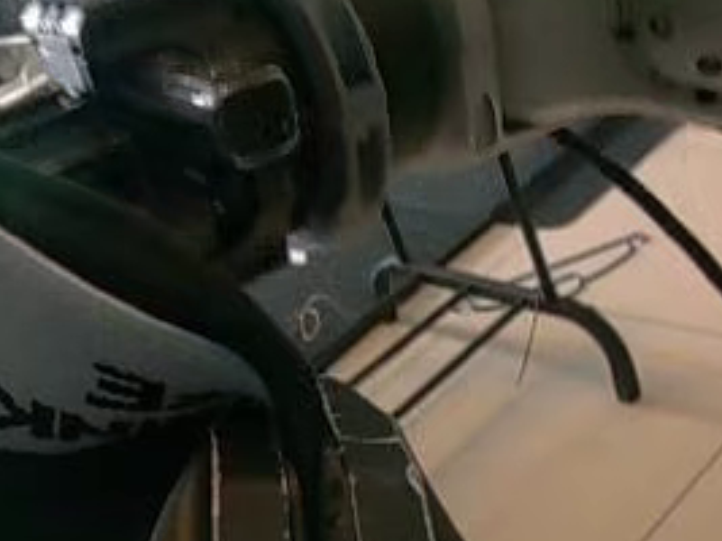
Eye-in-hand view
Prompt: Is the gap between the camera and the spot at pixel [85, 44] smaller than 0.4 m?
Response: yes

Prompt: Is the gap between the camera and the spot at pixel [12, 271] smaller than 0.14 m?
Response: yes

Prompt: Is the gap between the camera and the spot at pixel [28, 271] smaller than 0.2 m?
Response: yes

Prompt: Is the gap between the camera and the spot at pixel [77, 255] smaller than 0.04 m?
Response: no

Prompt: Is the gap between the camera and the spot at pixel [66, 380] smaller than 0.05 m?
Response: no

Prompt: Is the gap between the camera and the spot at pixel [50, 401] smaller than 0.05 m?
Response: no

